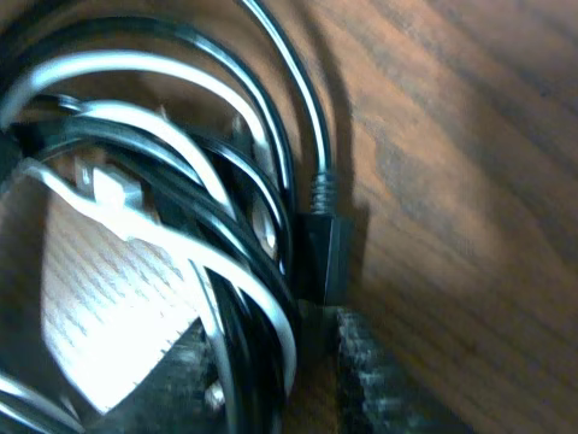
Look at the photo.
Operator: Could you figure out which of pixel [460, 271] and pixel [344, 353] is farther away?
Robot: pixel [460, 271]
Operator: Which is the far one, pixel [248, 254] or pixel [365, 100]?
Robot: pixel [365, 100]
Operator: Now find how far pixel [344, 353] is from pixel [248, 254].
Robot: 3 centimeters
